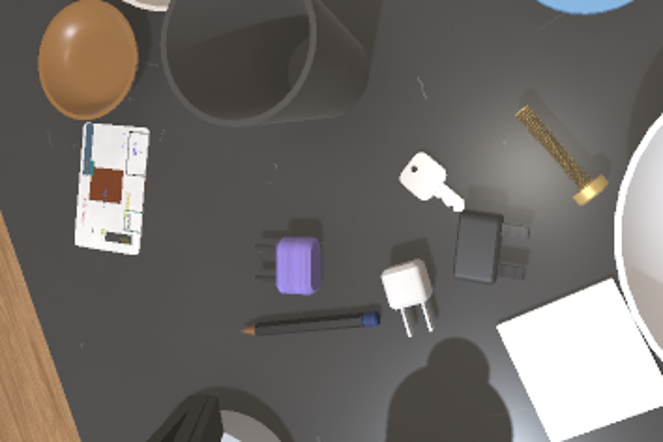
How far is it from the fingertips to the tile?
A: 204 millimeters
B: 132 millimeters
Answer:
A
Tell the distance of the fingers tips to the bolt.
A: 398 millimeters
B: 194 millimeters
C: 95 millimeters
Answer:
B
Test item: indicate whether the charger at (294, 265) is located left or right of the gripper.
A: right
B: left
Answer:
B
left or right of the jaws: the cup
A: left
B: right
Answer:
A
Estimate how far the plug at (484, 248) sits to the left or right of the gripper tips.
A: 33 millimeters left
B: 33 millimeters right
Answer:
B
